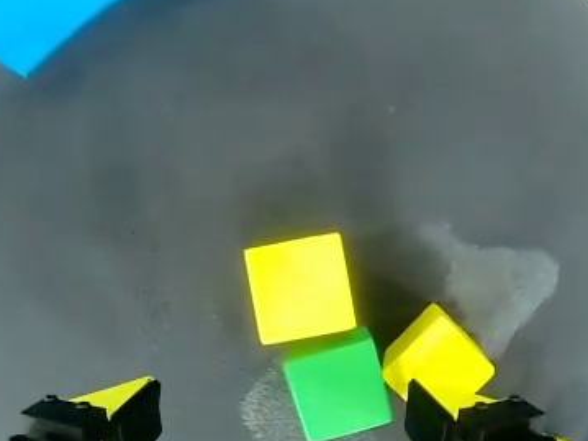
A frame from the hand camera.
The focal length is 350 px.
**Question:** Find the distance between the green cube at (x=338, y=387) and the camera. No need to be exact.
**Answer:** approximately 4 inches

**Question:** the green cube at (x=338, y=387) how wide
No need to be exact.
**Answer:** approximately 1 inch

